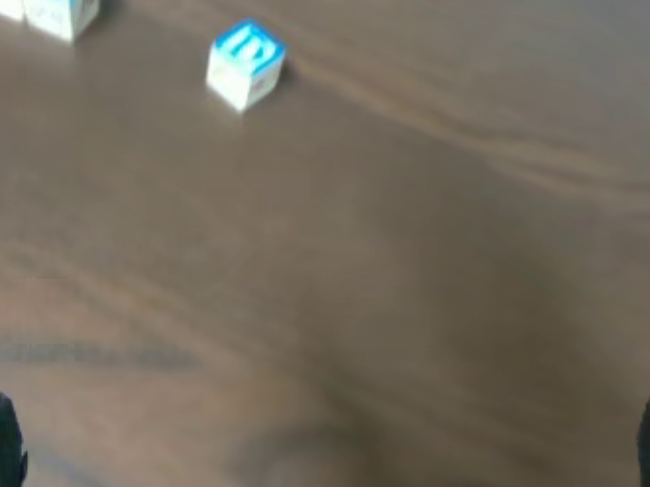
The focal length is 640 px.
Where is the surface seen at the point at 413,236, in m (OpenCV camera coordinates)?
(0.048, -0.004, 0.351)

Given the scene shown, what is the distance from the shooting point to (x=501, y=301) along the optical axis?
1.139ft

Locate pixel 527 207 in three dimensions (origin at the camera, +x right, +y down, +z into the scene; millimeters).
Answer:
(121, -22, 381)

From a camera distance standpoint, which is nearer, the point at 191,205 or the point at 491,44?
the point at 191,205

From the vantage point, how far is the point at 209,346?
0.973 ft

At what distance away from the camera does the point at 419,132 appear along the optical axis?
38.6 centimetres

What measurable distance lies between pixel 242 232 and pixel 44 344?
0.11 m

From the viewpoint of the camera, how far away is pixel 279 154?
13.92 inches

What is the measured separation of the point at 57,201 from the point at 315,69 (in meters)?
0.17

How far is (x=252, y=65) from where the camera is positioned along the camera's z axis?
0.34 meters

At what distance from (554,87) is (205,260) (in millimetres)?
275

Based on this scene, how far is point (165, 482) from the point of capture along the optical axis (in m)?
0.27

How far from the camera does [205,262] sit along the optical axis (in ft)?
1.03

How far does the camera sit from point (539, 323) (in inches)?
13.65

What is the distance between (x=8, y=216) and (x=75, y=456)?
117 mm

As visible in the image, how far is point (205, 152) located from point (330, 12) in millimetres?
144

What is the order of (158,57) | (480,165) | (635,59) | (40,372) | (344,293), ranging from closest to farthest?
(40,372) < (344,293) < (158,57) < (480,165) < (635,59)

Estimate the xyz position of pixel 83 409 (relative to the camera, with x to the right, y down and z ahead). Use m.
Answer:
(-0.102, 0.070, 0.271)

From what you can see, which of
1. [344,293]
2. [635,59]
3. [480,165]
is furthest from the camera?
[635,59]

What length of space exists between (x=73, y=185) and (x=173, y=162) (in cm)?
5.2

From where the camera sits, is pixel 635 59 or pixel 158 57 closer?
pixel 158 57

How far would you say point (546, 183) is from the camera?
39.4cm

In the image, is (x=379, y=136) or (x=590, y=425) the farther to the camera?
(x=379, y=136)
